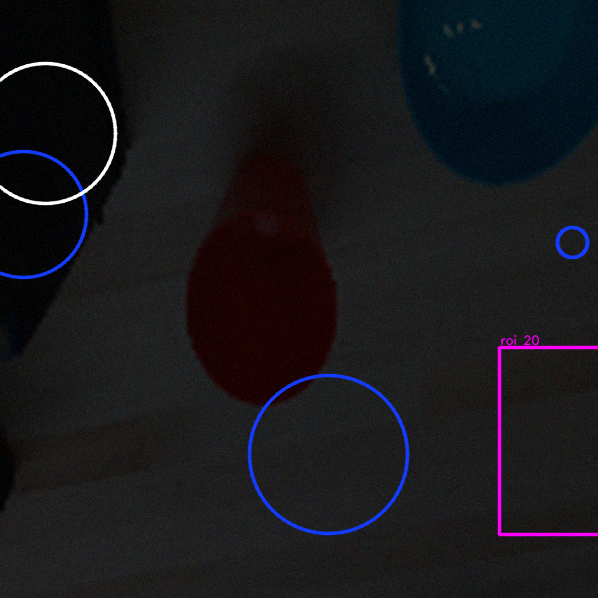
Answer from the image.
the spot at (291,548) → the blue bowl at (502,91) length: 28.3 centimeters
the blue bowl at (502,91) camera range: 32.9 centimeters
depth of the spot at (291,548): 44.1 centimeters
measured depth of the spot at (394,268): 36.3 centimeters
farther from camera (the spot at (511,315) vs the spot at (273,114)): The spot at (511,315)
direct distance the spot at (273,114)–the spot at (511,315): 18.3 centimeters
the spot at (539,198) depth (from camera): 34.9 centimeters
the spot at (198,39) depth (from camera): 30.8 centimeters
